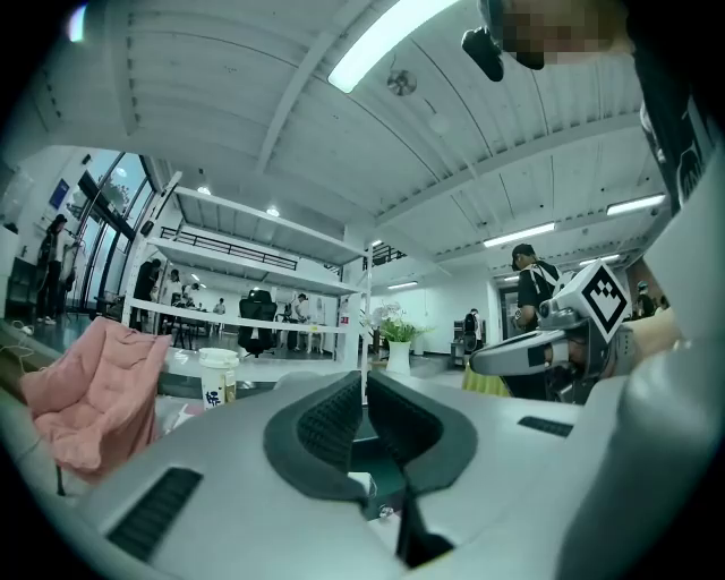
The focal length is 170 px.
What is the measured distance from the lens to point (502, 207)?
2104mm

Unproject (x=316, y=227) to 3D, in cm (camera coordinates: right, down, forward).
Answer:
(-81.4, -109.6, 284.6)

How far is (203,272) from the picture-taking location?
1286 mm

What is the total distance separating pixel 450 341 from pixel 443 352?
38.0cm

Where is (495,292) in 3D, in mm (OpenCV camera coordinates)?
(4040, 100, 4471)

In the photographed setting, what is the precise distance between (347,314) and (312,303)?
2.565 meters

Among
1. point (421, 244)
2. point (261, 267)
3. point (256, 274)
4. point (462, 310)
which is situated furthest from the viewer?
point (462, 310)

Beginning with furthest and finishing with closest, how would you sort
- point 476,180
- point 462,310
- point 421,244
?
point 462,310 > point 421,244 > point 476,180

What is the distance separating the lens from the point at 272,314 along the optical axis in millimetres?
2058

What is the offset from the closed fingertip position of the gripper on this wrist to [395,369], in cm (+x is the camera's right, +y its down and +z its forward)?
(10.3, 22.0, 43.5)

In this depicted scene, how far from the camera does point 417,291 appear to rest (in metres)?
5.017

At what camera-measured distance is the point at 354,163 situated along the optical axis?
1.794 m

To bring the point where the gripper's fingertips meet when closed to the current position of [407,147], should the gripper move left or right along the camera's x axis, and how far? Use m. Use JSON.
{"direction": "right", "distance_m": 0.472}

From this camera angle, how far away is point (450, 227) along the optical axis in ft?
9.427

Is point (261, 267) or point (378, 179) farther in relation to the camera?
point (378, 179)

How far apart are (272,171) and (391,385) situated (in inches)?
100.97

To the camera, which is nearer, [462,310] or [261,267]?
[261,267]

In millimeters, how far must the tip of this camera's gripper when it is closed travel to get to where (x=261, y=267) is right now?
1304

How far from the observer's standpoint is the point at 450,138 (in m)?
1.162

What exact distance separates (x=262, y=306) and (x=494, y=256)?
5.013 metres

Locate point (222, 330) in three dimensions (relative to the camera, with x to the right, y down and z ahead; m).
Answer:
(-3.870, 1.123, 3.883)

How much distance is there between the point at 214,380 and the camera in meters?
0.257

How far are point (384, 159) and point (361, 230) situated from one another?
1.131 m

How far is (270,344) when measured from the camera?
208.3 cm

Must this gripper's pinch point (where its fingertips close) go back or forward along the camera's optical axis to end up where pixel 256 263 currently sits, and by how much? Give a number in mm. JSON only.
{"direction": "forward", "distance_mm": 1015}

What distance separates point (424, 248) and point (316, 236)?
2934mm
